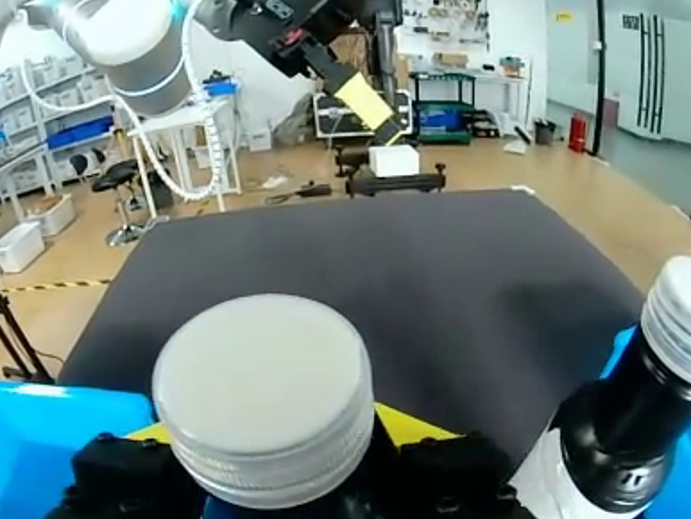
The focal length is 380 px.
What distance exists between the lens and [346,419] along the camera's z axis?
66 mm

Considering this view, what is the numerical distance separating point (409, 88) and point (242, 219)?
3.374 meters

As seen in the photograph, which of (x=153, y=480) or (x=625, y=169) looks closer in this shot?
(x=153, y=480)

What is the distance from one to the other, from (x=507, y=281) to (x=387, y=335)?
0.554 feet

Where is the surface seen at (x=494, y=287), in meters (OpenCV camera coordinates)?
(0.170, 0.030, 0.405)

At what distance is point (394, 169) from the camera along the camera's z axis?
2385 millimetres

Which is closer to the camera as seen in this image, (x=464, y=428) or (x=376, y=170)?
(x=464, y=428)

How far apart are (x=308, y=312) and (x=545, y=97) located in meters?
5.246

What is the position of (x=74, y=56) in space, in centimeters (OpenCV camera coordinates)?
(-282.5, -226.3, 285.7)

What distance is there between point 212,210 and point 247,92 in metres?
1.879

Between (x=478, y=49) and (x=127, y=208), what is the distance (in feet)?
13.217

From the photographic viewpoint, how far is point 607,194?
254.2 cm

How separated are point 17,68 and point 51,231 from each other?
2.419 meters

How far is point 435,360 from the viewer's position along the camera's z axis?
0.319m

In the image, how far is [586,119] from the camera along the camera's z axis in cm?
347.3

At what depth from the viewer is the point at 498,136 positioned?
12.718ft

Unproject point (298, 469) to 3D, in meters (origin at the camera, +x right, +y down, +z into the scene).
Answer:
(-0.008, 0.039, 0.063)

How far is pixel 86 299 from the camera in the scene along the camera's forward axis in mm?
1590

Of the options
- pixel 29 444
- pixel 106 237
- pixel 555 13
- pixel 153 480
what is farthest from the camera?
pixel 555 13

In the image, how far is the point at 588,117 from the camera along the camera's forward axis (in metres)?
3.462

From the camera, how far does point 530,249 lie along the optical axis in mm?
470

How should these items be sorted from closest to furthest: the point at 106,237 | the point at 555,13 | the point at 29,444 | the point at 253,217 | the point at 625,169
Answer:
the point at 29,444 → the point at 253,217 → the point at 106,237 → the point at 625,169 → the point at 555,13

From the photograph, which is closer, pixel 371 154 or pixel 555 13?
pixel 371 154
